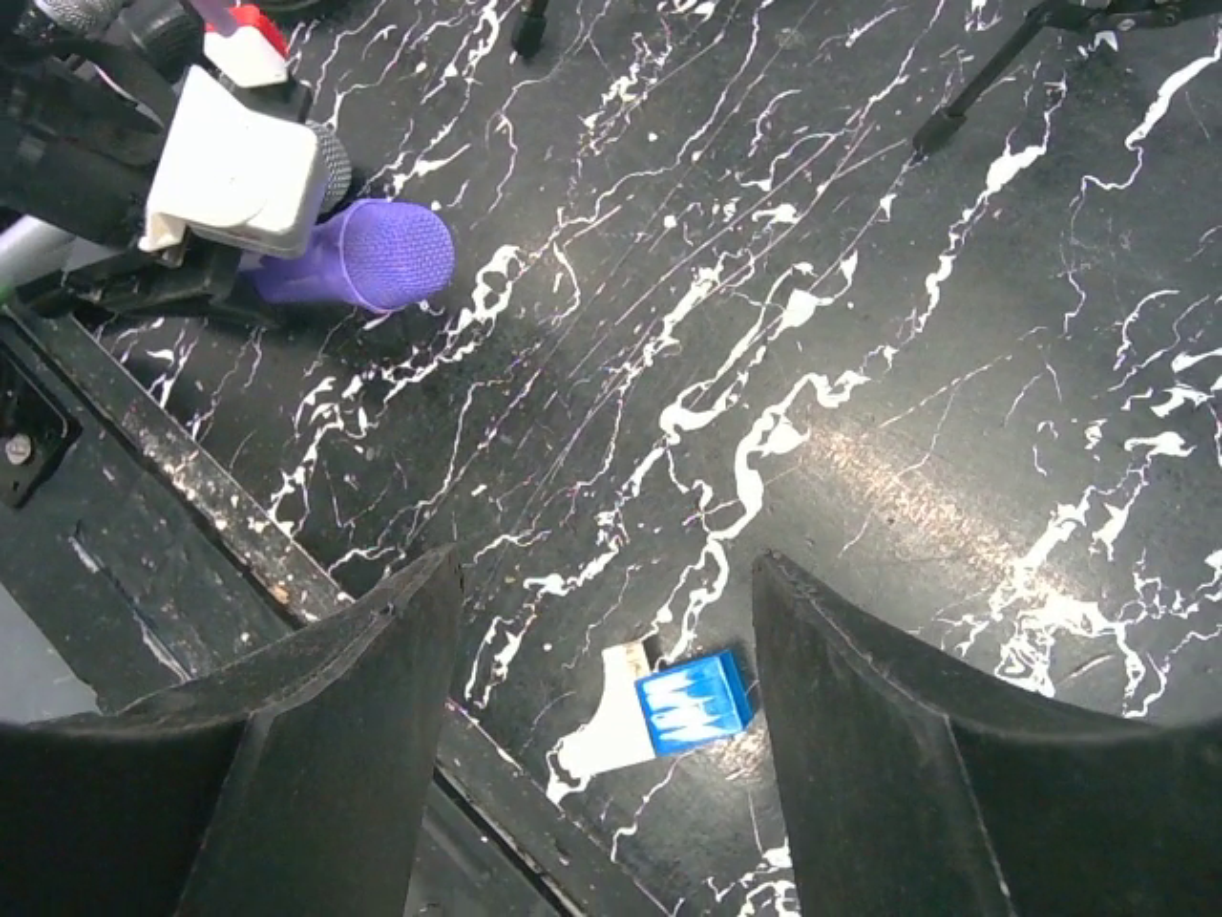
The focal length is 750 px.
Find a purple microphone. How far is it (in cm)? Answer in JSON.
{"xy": [379, 256], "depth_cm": 32.6}
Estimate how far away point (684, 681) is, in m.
0.309
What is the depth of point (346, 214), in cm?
32.2
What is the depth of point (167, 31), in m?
0.455
